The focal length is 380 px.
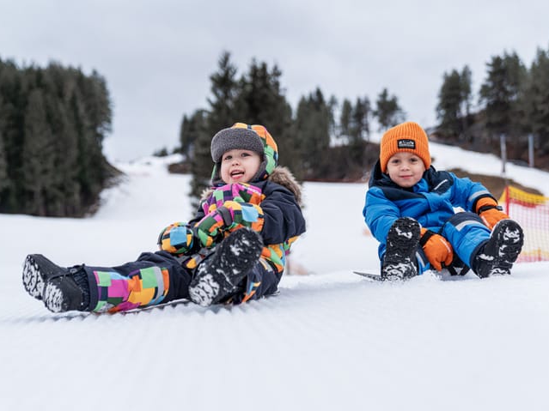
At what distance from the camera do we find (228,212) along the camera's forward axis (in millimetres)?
1628

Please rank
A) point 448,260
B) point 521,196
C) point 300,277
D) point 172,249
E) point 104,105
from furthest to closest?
point 104,105 > point 521,196 > point 300,277 > point 448,260 > point 172,249

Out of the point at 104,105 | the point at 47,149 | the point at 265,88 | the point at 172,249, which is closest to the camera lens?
the point at 172,249

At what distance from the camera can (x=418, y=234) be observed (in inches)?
68.5

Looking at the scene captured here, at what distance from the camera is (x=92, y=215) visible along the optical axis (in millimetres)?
22374

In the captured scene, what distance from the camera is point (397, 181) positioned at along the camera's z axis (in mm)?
2469

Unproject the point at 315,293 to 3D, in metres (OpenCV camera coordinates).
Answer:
(0.20, 0.43, 1.85)

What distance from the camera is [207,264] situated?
1.42 metres

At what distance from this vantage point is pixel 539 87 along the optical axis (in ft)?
92.3

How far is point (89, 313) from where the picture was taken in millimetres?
1517

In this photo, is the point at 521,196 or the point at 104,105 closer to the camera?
the point at 521,196

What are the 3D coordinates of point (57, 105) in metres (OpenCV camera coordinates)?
(-13.91, -6.39, 24.93)

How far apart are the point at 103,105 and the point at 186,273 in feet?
128

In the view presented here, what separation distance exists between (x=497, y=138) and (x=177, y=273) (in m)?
33.3

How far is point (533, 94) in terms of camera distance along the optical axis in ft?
92.8

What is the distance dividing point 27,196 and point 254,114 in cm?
1672

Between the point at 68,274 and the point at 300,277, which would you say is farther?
the point at 300,277

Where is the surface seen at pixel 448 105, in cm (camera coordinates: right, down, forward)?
(1501, -862, 3252)

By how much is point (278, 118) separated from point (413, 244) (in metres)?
11.4

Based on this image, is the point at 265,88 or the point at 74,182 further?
the point at 74,182

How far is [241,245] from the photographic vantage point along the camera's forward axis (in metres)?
1.36

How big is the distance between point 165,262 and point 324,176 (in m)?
35.6

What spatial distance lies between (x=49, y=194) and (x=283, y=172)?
951 inches
